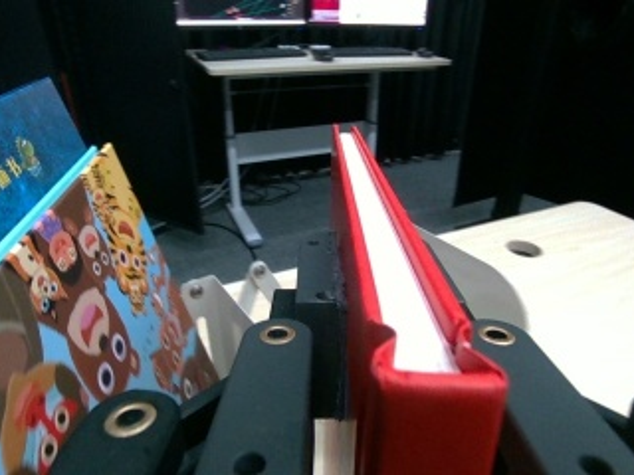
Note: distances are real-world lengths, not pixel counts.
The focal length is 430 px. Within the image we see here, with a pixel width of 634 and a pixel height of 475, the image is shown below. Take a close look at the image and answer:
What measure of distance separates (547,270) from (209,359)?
483mm

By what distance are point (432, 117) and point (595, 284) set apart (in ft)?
8.071

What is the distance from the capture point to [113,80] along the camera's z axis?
1618mm

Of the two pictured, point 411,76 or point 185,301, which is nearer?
point 185,301

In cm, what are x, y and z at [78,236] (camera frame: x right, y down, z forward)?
(-9.7, 0.0, 17.6)

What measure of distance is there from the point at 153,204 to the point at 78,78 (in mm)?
574

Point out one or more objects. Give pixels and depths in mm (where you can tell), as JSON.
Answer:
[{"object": "red book", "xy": [399, 297]}, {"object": "colourful animal book", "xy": [52, 297], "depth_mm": 150}]

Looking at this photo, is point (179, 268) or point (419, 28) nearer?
point (179, 268)

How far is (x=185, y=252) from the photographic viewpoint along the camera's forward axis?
74.06 inches

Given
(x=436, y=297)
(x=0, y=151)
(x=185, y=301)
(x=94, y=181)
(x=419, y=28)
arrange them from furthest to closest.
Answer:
(x=419, y=28) > (x=185, y=301) > (x=94, y=181) > (x=0, y=151) > (x=436, y=297)

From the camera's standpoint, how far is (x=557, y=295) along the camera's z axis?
53.5 centimetres

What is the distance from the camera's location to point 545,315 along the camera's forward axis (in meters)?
0.502

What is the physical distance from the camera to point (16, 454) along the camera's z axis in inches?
4.69

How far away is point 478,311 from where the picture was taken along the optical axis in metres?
0.293

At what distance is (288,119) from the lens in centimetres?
233.1

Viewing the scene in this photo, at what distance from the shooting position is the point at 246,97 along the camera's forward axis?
7.147 ft

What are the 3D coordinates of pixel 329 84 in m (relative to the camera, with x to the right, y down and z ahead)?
(0.071, -0.835, 2.335)

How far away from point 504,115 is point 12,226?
185.7 cm
